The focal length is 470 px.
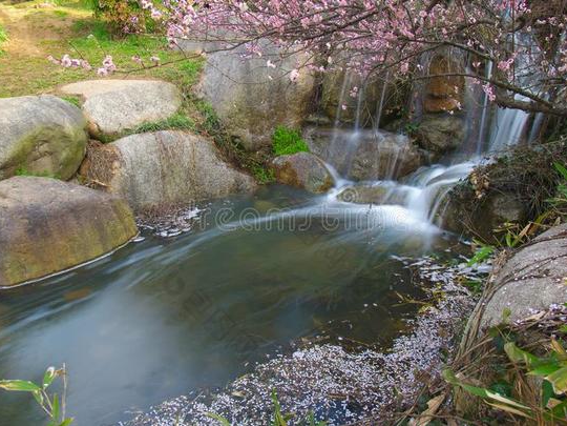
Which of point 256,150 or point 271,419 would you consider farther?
point 256,150

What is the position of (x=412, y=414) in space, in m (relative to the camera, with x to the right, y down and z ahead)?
(0.56, 0.88, 2.05)

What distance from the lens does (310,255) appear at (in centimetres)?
520

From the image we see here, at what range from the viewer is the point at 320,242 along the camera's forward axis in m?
5.52

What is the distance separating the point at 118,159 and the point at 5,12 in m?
6.88

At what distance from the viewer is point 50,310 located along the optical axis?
442cm

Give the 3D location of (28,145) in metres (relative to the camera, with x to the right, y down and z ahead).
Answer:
(-2.97, -0.78, 5.62)

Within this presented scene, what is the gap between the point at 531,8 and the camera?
13.3ft

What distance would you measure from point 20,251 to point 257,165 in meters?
3.70

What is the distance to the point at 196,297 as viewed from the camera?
14.9 feet

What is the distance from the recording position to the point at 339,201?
6.79 m

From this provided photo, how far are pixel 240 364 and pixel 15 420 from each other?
1.50 meters

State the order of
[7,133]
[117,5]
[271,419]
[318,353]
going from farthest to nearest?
[117,5] → [7,133] → [318,353] → [271,419]

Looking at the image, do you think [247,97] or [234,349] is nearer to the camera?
[234,349]

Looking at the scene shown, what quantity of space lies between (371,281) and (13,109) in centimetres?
454

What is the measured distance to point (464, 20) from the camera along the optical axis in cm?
331

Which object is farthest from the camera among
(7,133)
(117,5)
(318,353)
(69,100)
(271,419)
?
(117,5)

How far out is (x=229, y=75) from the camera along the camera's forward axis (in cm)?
765

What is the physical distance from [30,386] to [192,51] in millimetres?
7766

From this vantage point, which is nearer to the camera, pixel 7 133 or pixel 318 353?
pixel 318 353

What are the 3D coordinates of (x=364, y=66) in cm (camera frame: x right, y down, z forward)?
(98, -175, 566)

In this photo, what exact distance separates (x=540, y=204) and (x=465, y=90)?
2972 millimetres

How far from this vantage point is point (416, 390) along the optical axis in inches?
109
